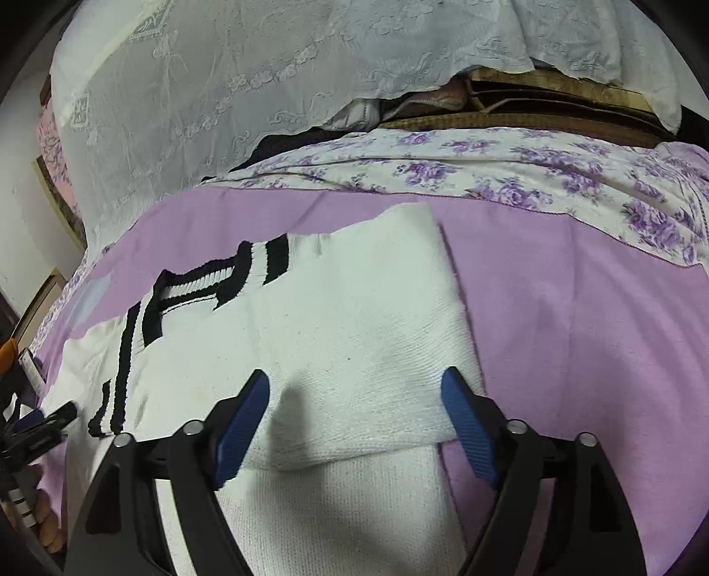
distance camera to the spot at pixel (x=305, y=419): 0.11 metres
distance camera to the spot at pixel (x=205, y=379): 0.14 metres
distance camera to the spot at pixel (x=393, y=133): 0.33 metres
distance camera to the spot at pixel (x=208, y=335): 0.16 metres
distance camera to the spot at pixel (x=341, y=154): 0.32 metres
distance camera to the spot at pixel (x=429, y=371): 0.11 metres
